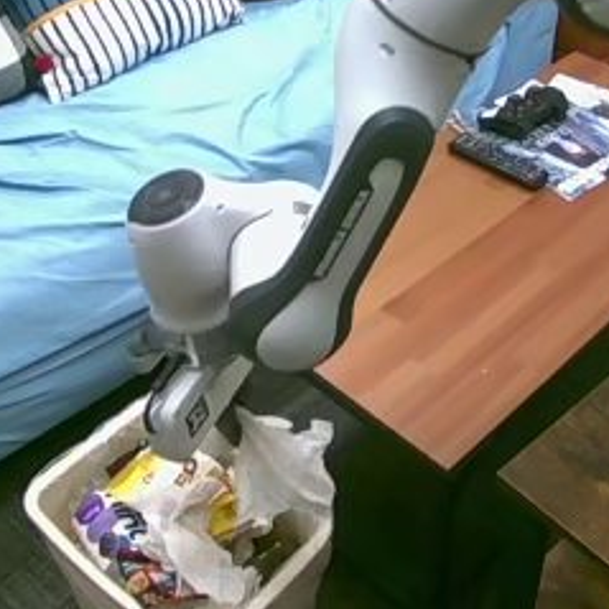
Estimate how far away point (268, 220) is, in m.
0.866
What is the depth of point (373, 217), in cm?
78.4
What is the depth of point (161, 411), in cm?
90.6
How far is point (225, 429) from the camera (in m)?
1.041
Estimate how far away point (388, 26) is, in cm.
75.6
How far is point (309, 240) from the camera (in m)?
0.789
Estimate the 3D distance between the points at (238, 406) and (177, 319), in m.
0.181
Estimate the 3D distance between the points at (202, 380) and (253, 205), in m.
0.191
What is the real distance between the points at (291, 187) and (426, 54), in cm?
21.0
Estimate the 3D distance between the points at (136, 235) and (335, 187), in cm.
18.8
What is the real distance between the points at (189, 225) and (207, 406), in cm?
21.8
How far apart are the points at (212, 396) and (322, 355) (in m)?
0.188
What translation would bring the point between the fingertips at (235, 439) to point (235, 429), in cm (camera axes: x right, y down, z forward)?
0.5, -1.9, -3.1
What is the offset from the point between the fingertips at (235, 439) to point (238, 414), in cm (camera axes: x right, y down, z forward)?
0.8, -3.5, -3.3
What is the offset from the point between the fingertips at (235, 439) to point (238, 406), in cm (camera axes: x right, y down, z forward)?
0.8, -4.4, -3.7
